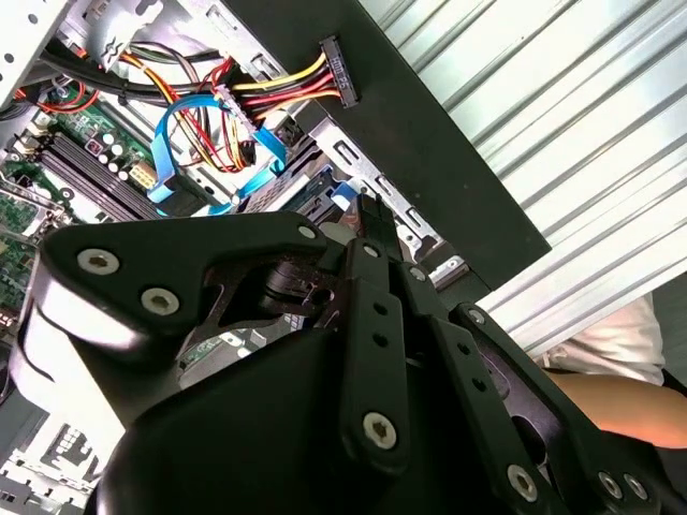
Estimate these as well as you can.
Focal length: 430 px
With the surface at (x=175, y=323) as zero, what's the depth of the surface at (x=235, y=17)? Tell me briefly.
In this image, the surface at (x=235, y=17) is behind the surface at (x=175, y=323) by roughly 9cm.
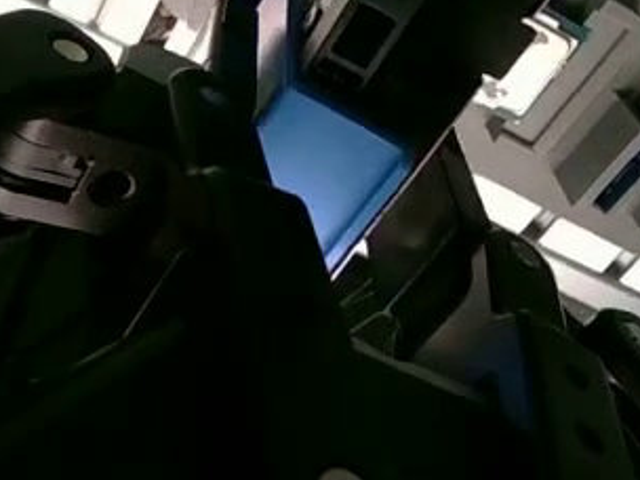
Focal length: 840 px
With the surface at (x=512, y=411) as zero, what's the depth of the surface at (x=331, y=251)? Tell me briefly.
In this image, the surface at (x=331, y=251) is behind the surface at (x=512, y=411) by roughly 3cm.
